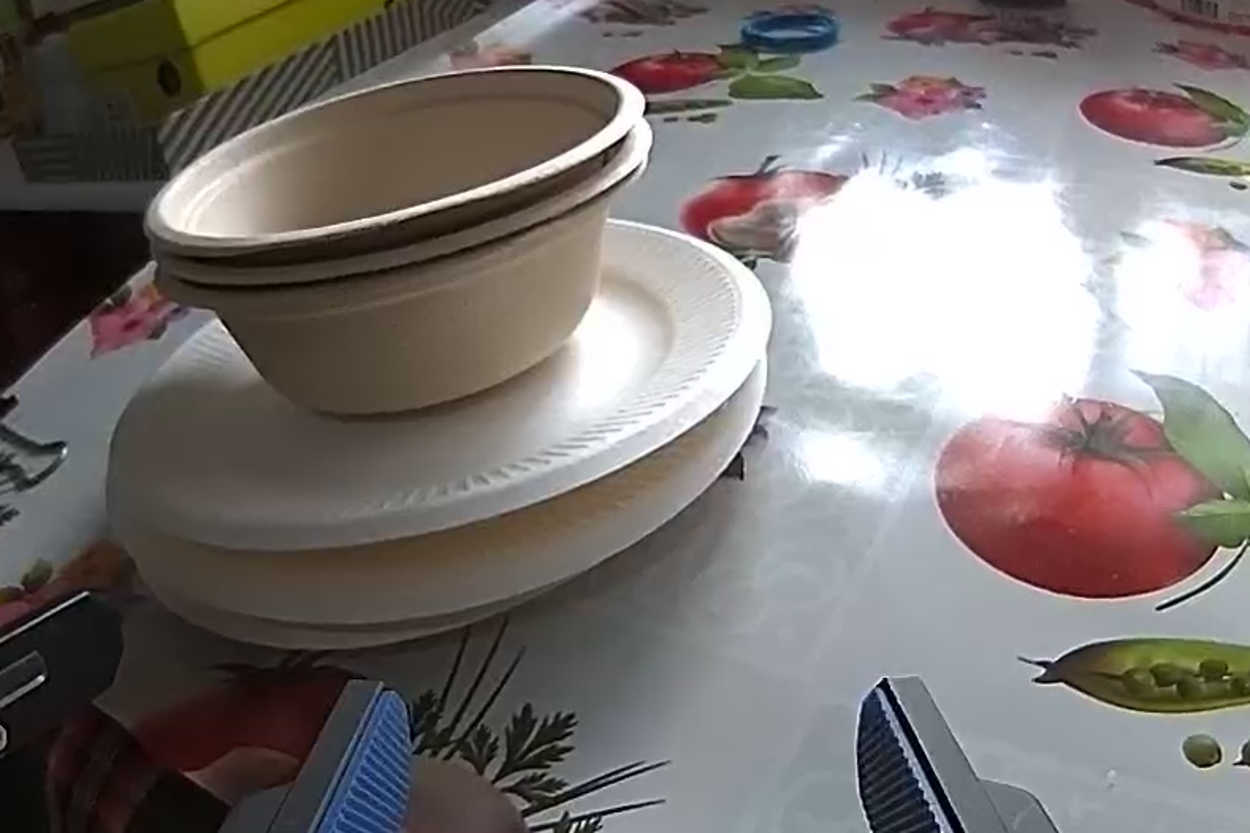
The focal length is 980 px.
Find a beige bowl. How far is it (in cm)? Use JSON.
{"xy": [438, 333], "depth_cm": 21.0}
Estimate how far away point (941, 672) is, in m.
0.174
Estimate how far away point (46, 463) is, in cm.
29.1
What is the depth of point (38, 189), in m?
0.609
